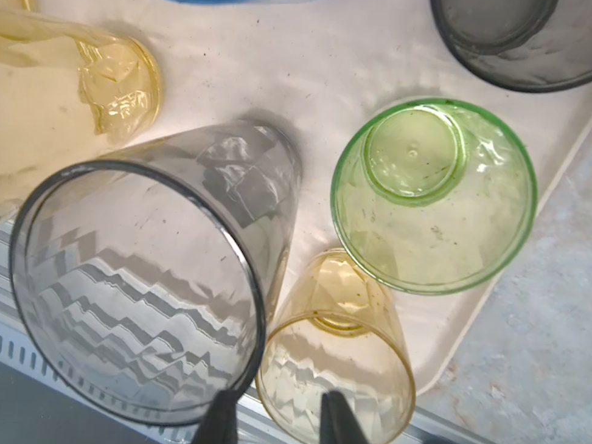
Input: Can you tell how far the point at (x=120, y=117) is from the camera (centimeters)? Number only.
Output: 20.5
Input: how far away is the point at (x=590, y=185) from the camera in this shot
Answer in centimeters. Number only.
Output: 22.1
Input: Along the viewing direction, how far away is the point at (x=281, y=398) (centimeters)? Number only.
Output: 21.0
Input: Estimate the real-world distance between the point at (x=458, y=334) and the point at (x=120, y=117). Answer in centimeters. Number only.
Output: 22.5
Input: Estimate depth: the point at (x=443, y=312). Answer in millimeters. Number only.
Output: 261
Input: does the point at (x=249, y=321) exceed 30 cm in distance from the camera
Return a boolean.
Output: false
